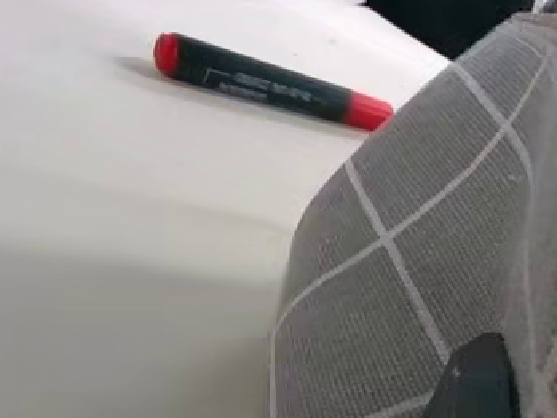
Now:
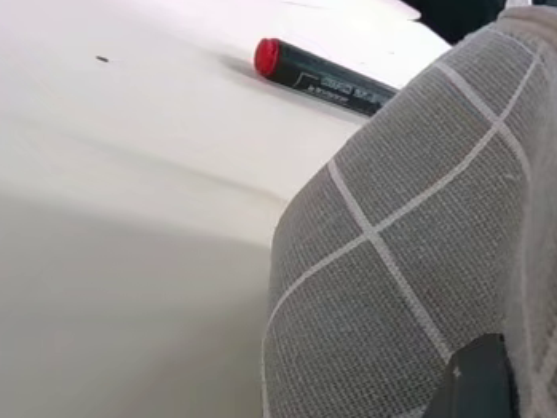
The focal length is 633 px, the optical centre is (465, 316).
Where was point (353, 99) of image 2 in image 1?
[272, 95]
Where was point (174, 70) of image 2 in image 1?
[53, 75]
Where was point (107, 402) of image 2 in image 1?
out of view
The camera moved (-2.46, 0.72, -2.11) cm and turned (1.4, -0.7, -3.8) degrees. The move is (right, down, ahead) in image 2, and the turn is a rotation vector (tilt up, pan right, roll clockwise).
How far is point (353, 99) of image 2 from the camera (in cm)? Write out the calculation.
Match in image 1: (272, 95)
Lens distortion: small
With the camera's turn undone = (272, 95) rotated by (-1.4, 0.7, 3.8) degrees = (296, 101)
Parallax in x = 296 - 353 = -57 px
Pixels from centre = 296 - 465 = -169 px
Depth = (focal length * move right - pixels from centre * move ahead) / parallax = (633 * (-2.46) - (-169) * (-2.11)) / (-57) = (-1557.18 - 356.59) / (-57) = -1913.77 / (-57) = 33.6 cm
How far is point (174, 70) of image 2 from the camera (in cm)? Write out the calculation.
Match in image 1: (53, 75)
Lens distortion: small
With the camera's turn undone = (53, 75) rotated by (-1.4, 0.7, 3.8) degrees = (84, 68)
Parallax in x = 84 - 174 = -90 px
Pixels from centre = 84 - 465 = -381 px
Depth = (focal length * move right - pixels from centre * move ahead) / parallax = (633 * (-2.46) - (-381) * (-2.11)) / (-90) = (-1557.18 - 803.91) / (-90) = -2361.09 / (-90) = 26.2 cm
